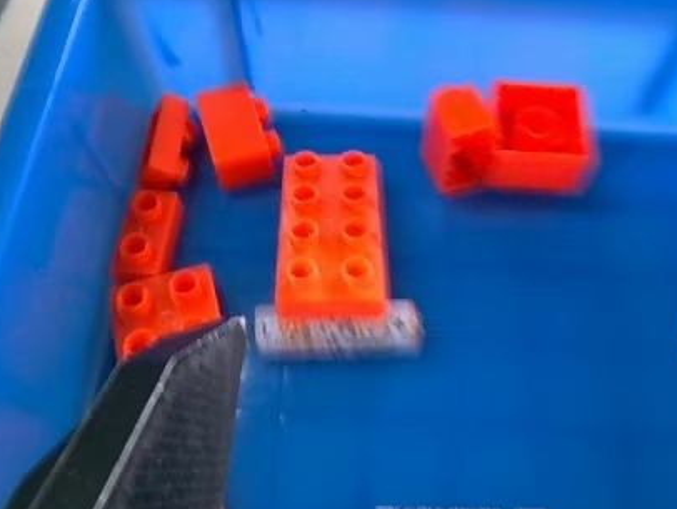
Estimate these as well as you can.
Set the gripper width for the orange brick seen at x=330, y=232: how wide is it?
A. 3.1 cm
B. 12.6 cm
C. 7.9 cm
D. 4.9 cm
A
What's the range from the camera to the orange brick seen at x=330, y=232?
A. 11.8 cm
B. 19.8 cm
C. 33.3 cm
B
